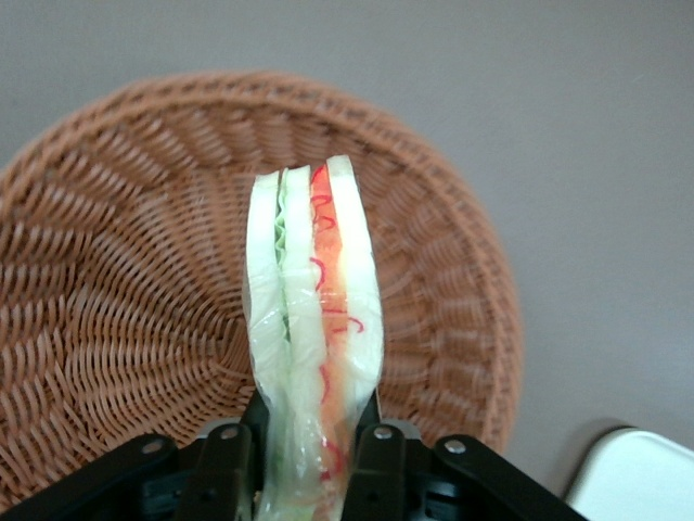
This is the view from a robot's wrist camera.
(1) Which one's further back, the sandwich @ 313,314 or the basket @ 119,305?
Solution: The basket.
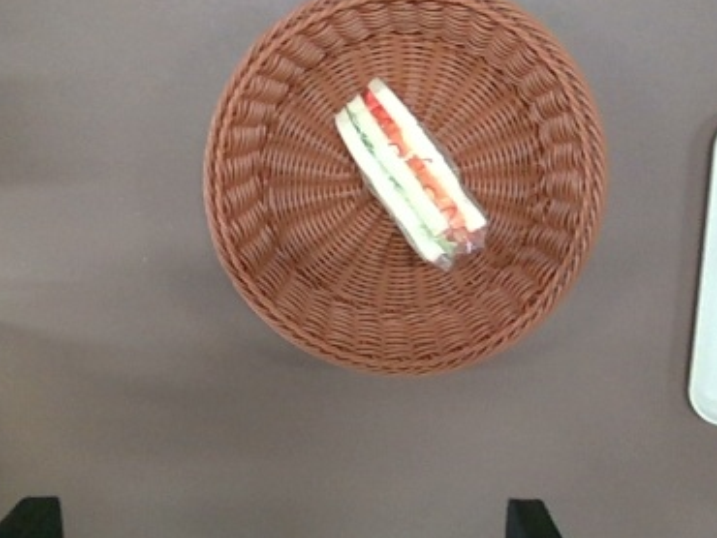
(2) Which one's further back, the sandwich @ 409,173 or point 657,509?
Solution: Point 657,509.
